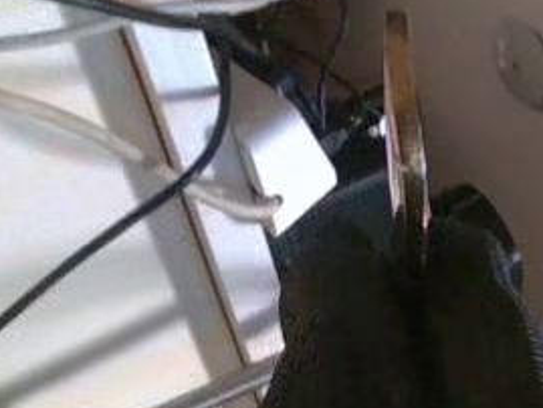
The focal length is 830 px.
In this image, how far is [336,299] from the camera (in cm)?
7.9

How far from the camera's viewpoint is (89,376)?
0.554 m

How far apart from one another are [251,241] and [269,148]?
0.281 feet

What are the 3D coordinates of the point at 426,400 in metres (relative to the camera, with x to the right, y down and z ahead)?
(0.013, 0.017, 0.069)

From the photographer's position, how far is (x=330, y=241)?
0.298 feet

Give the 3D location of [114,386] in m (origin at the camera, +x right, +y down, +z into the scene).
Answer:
(-0.106, 0.126, 0.566)

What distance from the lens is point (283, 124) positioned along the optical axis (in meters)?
0.453

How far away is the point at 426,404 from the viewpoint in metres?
0.069

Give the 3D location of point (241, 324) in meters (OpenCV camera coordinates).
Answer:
(-0.019, 0.079, 0.532)

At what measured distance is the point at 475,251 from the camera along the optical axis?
0.085 meters

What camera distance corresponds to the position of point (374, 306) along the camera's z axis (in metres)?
0.079

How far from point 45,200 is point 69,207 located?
15 mm

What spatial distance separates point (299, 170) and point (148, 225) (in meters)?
0.109

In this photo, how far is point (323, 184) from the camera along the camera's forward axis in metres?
0.474

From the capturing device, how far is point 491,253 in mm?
85
